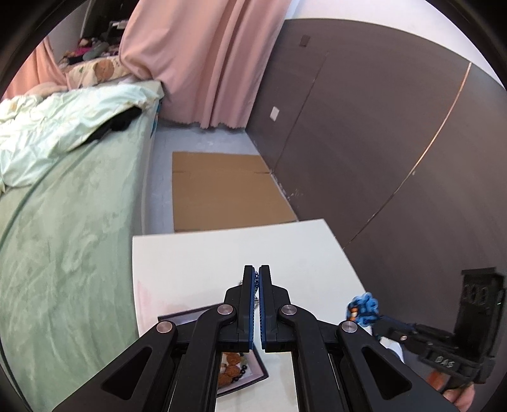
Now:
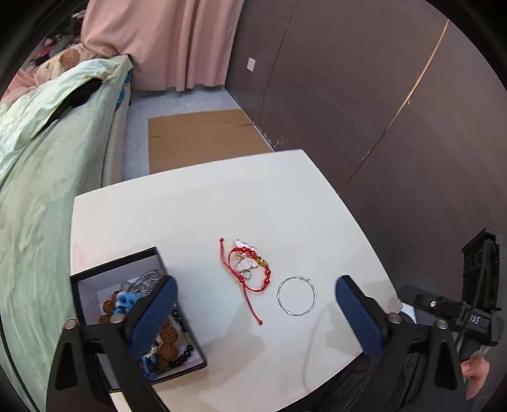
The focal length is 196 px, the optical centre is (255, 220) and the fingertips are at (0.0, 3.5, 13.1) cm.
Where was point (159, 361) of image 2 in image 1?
[226, 377]
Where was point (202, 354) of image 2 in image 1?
[263, 368]
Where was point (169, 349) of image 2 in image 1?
[234, 368]
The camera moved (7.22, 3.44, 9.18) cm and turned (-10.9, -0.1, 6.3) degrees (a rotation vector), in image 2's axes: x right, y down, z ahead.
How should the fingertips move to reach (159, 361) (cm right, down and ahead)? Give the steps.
Match in image 1: (226, 377)
Lens distortion: too large to triangulate
Estimated depth ≈ 13.0 cm
Right of the camera ≈ -8.9 cm
Down from the camera ≈ 13.0 cm
From the fingertips = (right, down, depth) - fingertips = (-8.9, 13.0, 13.0) - (0.0, 3.5, 13.1) = (-8.9, 9.5, -0.1) cm
Between the fingers? no
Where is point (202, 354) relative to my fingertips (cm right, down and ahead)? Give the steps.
Match in image 1: (263, 368)
Lens distortion: too large to triangulate
Estimated depth ≈ 12.8 cm
Right of the camera ≈ -4.3 cm
Down from the camera ≈ 10.9 cm
From the fingertips = (right, down, depth) - fingertips = (-4.3, 10.9, 12.8) - (0.0, 3.5, 13.1) = (-4.3, 7.4, -0.3) cm
Between the fingers? no
